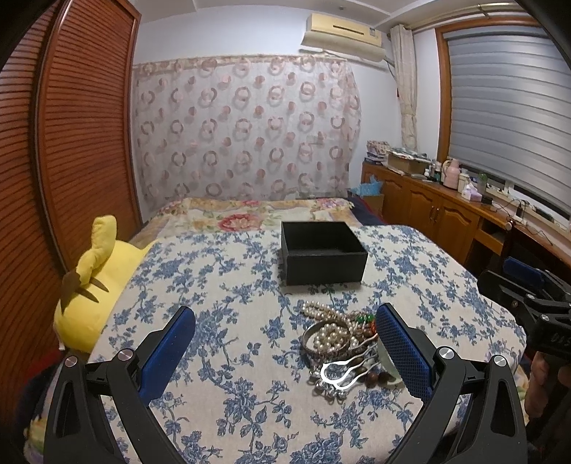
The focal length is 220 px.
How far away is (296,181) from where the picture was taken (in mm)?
2285

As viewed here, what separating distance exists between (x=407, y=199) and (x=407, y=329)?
1.902 m

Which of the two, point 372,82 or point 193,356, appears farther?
point 372,82

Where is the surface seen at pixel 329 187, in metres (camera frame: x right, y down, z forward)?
(0.476, -0.480, 2.360)

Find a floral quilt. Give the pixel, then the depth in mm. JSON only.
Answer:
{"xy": [257, 215], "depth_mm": 1377}

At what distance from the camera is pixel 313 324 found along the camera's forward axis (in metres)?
0.257

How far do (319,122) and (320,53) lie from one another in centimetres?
80.3

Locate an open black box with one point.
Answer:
[322,253]

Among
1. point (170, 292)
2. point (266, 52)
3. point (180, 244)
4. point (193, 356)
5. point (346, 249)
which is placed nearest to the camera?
point (193, 356)

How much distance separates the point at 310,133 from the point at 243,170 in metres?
0.765

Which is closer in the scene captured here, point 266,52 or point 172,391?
point 172,391

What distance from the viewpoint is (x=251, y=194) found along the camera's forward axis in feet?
7.400

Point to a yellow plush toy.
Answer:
(93, 287)

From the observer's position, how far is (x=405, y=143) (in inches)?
76.33

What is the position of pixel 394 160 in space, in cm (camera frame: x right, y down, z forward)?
(99.3, -66.7, 181.5)

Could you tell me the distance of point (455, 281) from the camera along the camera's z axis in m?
0.346

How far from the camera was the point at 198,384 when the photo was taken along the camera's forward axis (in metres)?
0.182

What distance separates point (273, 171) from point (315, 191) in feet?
1.625

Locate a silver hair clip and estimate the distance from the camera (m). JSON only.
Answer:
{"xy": [344, 373], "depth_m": 0.205}

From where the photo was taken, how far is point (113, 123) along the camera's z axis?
2.630 feet

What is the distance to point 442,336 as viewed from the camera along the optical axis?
23.3 cm
